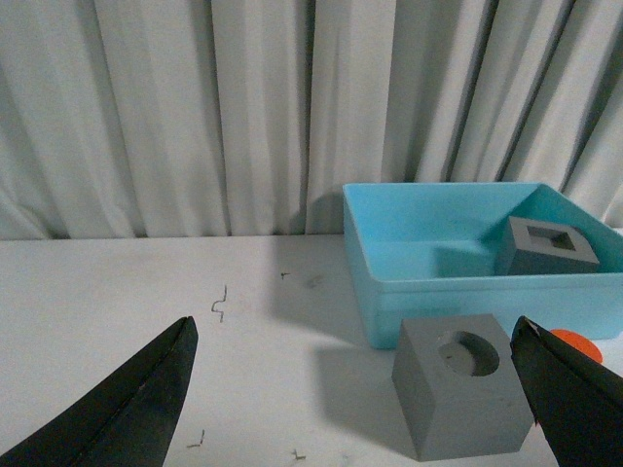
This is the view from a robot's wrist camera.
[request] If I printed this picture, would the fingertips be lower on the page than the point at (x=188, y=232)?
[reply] Yes.
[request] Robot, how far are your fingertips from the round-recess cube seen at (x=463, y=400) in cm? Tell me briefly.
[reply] Estimated at 22.9 cm.
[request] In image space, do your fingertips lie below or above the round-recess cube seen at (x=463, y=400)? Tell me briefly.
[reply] The fingertips appear above the round-recess cube seen at (x=463, y=400) in the picture.
